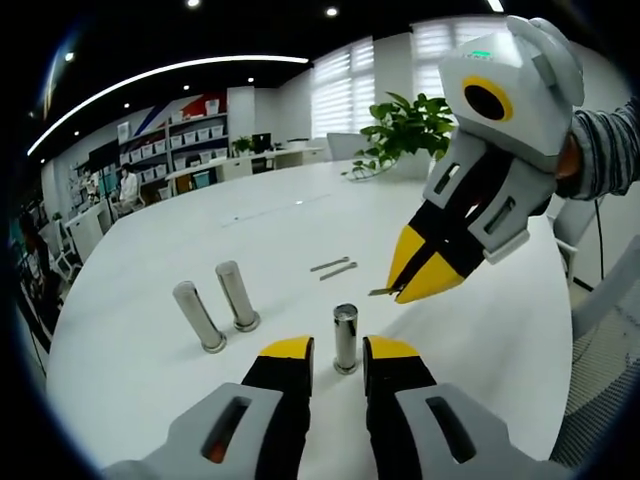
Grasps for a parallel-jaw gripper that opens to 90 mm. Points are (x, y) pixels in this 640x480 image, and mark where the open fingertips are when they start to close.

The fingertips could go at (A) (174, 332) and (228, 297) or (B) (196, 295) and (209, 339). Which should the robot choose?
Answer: B

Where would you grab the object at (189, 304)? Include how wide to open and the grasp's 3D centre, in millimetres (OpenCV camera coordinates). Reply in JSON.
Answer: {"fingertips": [[192, 346], [203, 293]], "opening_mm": 62, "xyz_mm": [-109, 58, 139]}

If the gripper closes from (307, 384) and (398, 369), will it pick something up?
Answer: No

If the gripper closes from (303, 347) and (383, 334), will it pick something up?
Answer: Yes

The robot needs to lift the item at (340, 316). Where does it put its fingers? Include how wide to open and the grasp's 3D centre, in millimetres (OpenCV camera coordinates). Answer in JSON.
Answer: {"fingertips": [[318, 341], [371, 342]], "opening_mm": 35, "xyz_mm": [8, 64, 128]}

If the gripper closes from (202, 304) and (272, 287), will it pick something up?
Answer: No

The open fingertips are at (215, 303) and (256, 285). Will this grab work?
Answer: Yes

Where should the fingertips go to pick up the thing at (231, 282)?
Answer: [[213, 295], [260, 297]]

